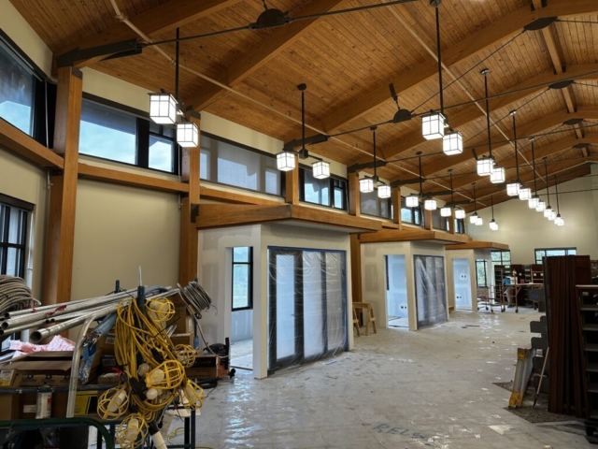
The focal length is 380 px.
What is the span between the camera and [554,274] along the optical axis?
14.2ft

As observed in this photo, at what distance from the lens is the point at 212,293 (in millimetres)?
6586

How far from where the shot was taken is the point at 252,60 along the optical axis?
6.15m

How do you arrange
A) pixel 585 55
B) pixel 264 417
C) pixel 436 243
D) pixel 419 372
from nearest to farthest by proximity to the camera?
pixel 264 417
pixel 419 372
pixel 585 55
pixel 436 243

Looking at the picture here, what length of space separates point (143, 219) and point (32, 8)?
3.06 metres

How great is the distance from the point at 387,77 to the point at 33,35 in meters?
5.90

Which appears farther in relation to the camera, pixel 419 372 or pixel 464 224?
pixel 464 224

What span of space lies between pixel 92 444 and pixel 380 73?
24.1 feet

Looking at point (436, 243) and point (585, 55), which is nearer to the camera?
point (585, 55)

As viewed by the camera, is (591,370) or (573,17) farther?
(573,17)

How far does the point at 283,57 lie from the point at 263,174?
269 centimetres

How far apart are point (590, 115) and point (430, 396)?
890 cm

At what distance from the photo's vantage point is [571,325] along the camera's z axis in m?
4.12

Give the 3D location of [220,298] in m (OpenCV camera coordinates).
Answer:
(-1.34, 1.26, 6.48)

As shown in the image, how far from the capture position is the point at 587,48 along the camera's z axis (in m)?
7.10

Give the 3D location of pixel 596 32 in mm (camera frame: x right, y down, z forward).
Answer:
(5158, -3328, 6598)

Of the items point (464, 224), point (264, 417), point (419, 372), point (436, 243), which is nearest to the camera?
point (264, 417)

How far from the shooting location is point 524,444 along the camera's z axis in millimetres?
3439

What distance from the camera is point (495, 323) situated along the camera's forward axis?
11.0 metres

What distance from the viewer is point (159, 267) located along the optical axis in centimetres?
638

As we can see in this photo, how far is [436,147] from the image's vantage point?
11195 mm

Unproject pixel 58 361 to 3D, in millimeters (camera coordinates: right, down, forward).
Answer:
(-1590, 905, 2516)

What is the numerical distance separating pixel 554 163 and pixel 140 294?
16.6m
